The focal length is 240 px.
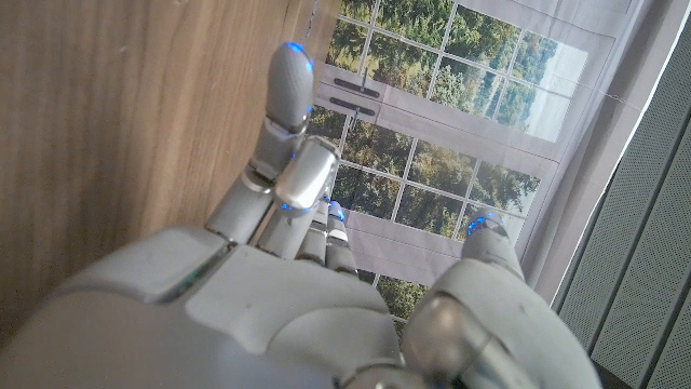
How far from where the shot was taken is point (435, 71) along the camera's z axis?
0.657m

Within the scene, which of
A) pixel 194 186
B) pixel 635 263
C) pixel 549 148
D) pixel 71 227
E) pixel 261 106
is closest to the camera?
pixel 71 227

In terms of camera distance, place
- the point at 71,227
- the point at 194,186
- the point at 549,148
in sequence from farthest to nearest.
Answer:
1. the point at 549,148
2. the point at 194,186
3. the point at 71,227

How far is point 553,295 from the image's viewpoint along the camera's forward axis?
0.773 m

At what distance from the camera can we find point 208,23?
0.484 ft

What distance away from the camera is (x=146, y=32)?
0.109 metres

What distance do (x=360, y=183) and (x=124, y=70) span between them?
598 mm

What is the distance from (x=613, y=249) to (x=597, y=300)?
250mm

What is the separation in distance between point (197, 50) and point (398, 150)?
0.588m

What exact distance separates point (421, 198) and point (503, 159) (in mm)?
259

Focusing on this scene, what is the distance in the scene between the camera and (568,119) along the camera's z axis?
0.691m

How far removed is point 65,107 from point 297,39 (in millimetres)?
308

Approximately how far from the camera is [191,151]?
6.61 inches

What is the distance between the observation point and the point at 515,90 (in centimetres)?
67.3

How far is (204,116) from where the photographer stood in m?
0.171

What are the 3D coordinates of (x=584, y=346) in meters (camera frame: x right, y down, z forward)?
(1.180, 0.663, 1.213)

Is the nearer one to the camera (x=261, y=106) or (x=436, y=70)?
(x=261, y=106)

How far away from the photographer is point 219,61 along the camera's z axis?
170 mm

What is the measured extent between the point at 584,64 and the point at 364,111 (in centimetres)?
62.2

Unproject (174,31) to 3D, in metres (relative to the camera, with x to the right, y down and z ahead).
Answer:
(-0.089, -0.081, 0.124)

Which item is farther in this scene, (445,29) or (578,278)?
(578,278)

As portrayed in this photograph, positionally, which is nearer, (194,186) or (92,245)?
(92,245)

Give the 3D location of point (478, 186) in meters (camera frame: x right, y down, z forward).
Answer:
(0.382, -0.046, 0.714)
